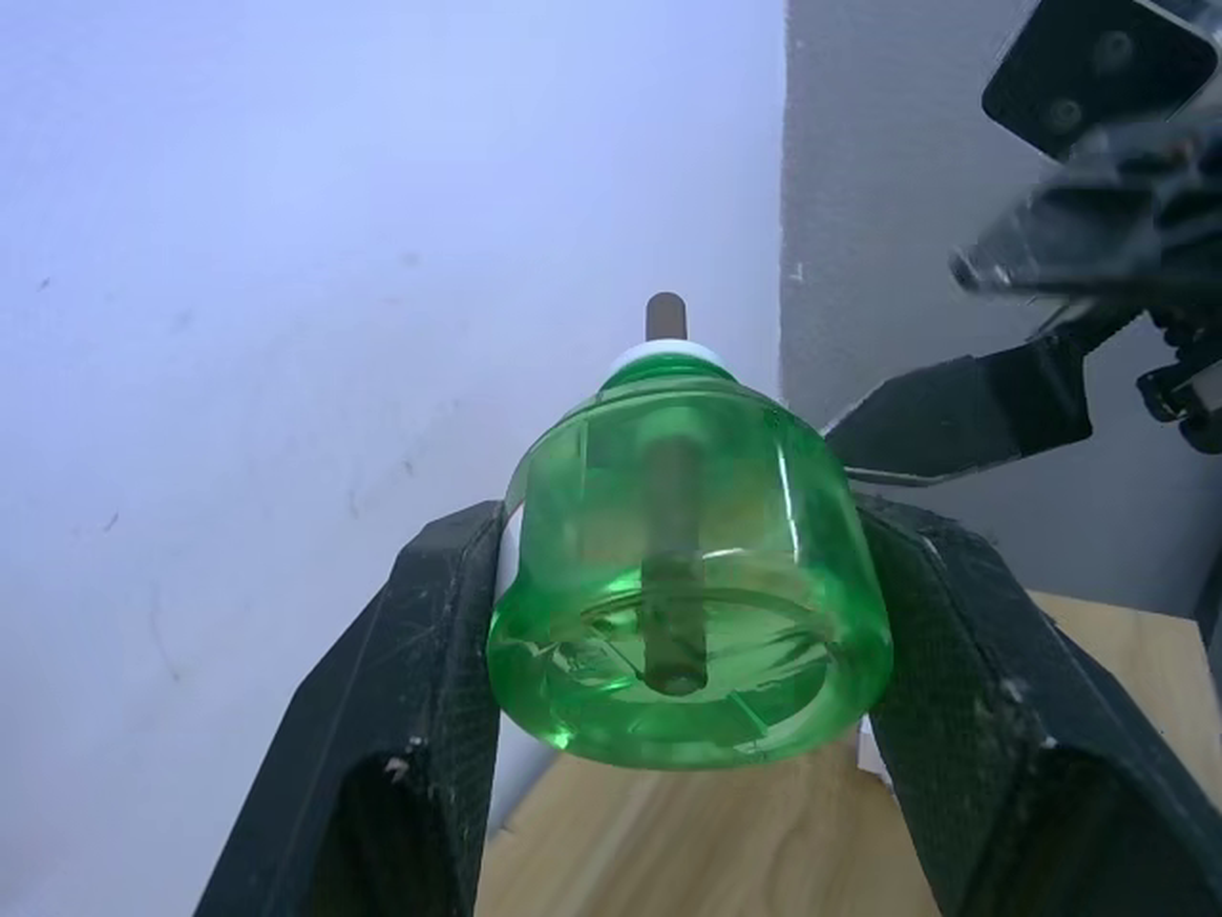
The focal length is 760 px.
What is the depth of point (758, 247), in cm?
68.0
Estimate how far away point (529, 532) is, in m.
0.080
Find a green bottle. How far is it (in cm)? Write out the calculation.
Position in the image: (690, 619)
Edges: (496, 613), (854, 510)
Span in pixels = √((854 − 496)² + (613 − 510)²) = 373 px
True span ≈ 3.9 cm
Distance = focal length × true span ÷ span in pixels = 760 × 3.9 ÷ 373 = 7.9 cm
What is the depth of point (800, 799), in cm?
36.4
